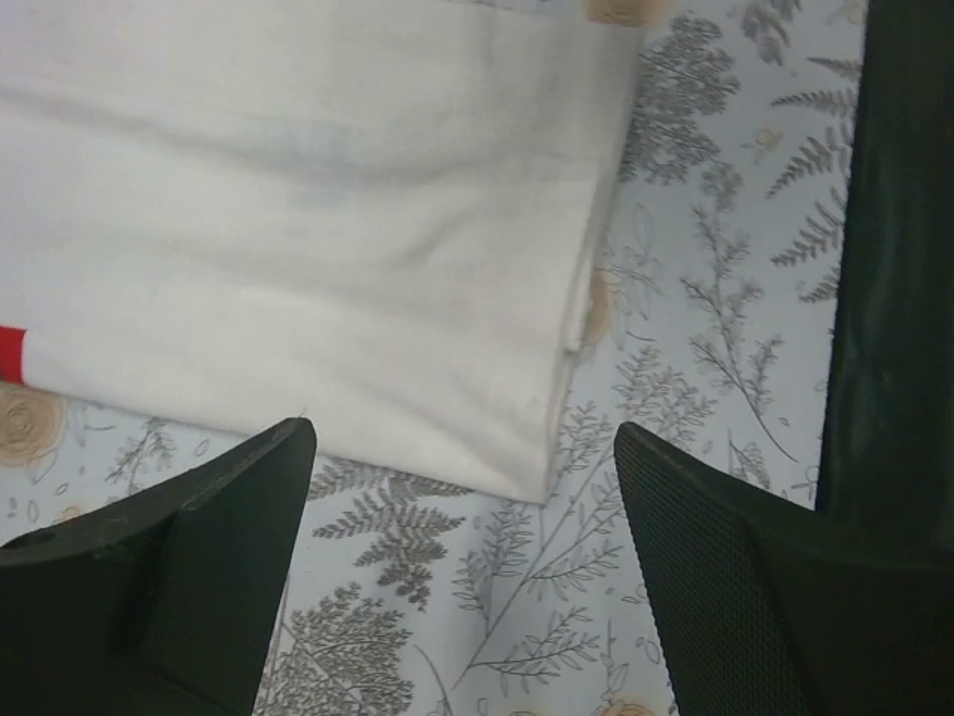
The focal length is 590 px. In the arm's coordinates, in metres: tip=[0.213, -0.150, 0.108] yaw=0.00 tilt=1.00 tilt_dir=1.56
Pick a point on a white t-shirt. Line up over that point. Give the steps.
White t-shirt: pixel (298, 225)
Going straight down, the gripper lands at: (458, 435)
Gap right in the picture ≈ -0.070 m
Gap up in the picture ≈ 0.090 m
Picture right, in the arm's axes = (cos(yaw), sin(yaw)) = (cos(0.00), sin(0.00)) = (1.000, 0.000)
Picture up, in the arm's axes = (-sin(yaw), cos(yaw)) = (0.000, 1.000)
Move = gap right × picture right + gap up × picture up = -0.070 × (1.000, 0.000) + 0.090 × (0.000, 1.000) = (-0.070, 0.090) m
Goal = tip + move = (0.213, -0.150) + (-0.070, 0.090) = (0.143, -0.060) m
Length of the move = √((-0.070)² + 0.090²) = 0.114 m
Lined up to begin with (within 0.02 m)? 0.114 ≥ 0.02, so no
